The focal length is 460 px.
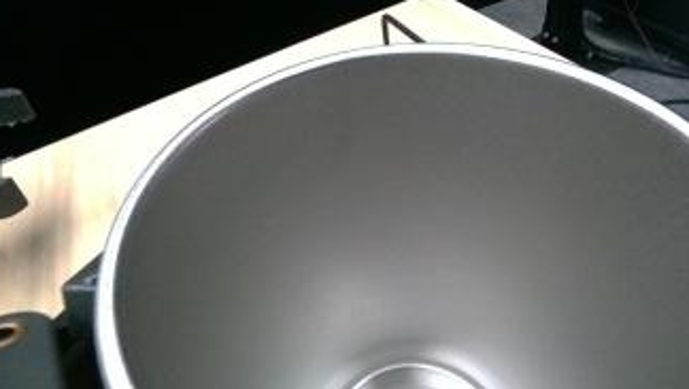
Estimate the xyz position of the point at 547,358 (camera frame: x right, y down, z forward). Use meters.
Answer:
(0.046, 0.037, 0.103)

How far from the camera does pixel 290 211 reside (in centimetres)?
9.9

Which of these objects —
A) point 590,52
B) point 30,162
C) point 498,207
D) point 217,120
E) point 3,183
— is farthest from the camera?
point 590,52

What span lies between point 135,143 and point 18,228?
0.382 feet

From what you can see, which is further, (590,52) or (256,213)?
(590,52)

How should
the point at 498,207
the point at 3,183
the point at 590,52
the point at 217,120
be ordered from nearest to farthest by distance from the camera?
the point at 217,120 < the point at 498,207 < the point at 3,183 < the point at 590,52

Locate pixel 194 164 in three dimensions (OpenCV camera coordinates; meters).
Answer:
(-0.026, -0.005, 0.080)

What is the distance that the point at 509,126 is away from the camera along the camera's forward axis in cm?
9.2

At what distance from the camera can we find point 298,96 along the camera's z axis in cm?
8.9

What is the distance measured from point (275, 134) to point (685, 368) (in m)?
0.080

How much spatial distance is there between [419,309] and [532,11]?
170.4cm

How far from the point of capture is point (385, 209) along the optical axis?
111 millimetres

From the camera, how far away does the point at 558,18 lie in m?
1.297

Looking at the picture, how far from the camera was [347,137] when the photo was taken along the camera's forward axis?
0.320ft

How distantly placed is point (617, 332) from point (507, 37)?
0.414 meters

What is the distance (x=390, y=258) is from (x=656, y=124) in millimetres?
66

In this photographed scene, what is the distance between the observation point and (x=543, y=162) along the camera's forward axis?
0.301 feet

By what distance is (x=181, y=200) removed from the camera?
79mm

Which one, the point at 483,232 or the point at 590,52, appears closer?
the point at 483,232

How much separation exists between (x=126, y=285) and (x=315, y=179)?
0.147ft

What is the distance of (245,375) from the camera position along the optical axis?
3.68 inches

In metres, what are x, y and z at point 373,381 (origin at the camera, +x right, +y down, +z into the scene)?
(0.008, 0.053, 0.131)
